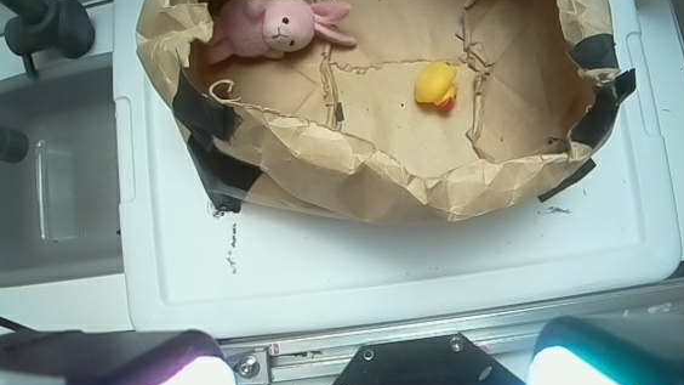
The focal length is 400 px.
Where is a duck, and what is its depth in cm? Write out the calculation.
Position in the image: (437, 84)
Edges: (435, 62), (435, 108)
Size in pixels = 108 - 62 = 46 px
Real size ≈ 3.2 cm
Distance = focal length × real size / size in pixels = 400 × 3.2 / 46 = 27.8 cm
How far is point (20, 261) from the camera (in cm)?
30.7
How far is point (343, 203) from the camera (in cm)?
19.4
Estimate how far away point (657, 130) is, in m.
0.284
